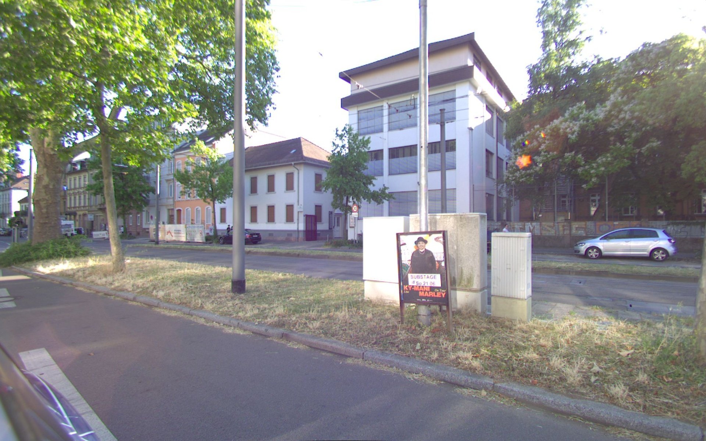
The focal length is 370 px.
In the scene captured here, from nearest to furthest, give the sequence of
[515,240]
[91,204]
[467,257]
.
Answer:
[515,240]
[467,257]
[91,204]

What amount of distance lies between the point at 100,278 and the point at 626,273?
1474cm

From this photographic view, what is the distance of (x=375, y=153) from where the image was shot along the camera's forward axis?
3391 centimetres

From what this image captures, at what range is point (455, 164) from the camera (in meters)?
27.9

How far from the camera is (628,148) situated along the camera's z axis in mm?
20285

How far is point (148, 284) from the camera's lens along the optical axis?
8.14 metres

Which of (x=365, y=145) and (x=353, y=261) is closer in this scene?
(x=353, y=261)

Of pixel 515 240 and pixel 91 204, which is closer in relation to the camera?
pixel 515 240

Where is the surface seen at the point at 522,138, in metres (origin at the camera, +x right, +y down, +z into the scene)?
(11.37, -5.08, 23.87)

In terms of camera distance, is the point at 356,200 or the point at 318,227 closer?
the point at 356,200

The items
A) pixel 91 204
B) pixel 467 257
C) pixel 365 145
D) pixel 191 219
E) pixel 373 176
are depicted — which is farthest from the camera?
pixel 91 204

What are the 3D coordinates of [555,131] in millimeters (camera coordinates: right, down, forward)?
(12448, -5114, 21951)

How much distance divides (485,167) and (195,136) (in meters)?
25.3

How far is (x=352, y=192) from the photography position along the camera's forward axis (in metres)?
26.6

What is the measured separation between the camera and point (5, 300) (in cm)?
756

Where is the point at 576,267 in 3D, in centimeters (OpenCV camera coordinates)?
(750, 155, 1205)

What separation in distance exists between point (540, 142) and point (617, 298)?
20.3 meters

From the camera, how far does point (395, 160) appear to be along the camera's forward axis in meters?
31.1

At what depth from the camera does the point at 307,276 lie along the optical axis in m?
11.6

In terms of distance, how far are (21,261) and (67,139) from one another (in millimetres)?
7361

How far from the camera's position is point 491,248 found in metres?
5.52

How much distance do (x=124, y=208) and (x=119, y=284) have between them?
47769mm

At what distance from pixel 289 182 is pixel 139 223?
3205 centimetres
